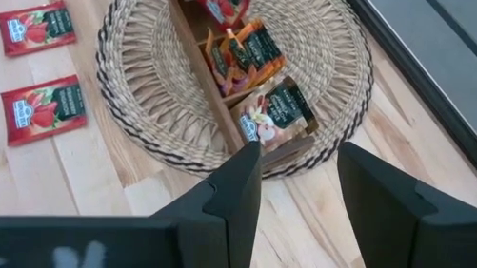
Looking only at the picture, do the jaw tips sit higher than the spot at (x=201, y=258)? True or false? true
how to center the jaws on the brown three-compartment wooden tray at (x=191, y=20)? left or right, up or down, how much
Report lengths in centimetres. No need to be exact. left: 11 / up: 1
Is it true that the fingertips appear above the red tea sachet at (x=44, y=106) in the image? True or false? false
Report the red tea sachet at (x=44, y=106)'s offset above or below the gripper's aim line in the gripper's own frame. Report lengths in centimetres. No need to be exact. down: 7
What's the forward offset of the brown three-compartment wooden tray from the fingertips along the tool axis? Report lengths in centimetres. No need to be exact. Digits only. 30
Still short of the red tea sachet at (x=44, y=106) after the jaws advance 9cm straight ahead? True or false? true
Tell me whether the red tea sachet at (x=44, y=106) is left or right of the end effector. left
